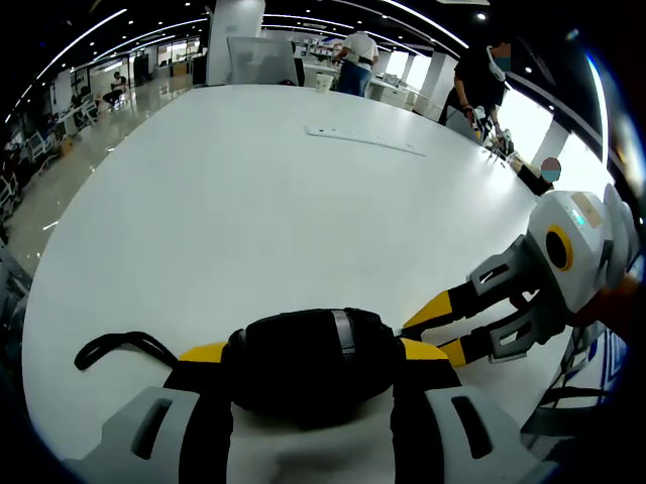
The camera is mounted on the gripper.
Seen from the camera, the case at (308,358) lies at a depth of 7.1 cm.
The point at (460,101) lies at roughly 92.3 cm from the camera.
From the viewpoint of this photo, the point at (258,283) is 18.0 cm away.
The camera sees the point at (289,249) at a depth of 20.9 cm.
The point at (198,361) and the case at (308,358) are 5.2 cm apart.
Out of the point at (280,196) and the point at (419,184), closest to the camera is the point at (280,196).
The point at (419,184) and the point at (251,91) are 71.5 cm apart.
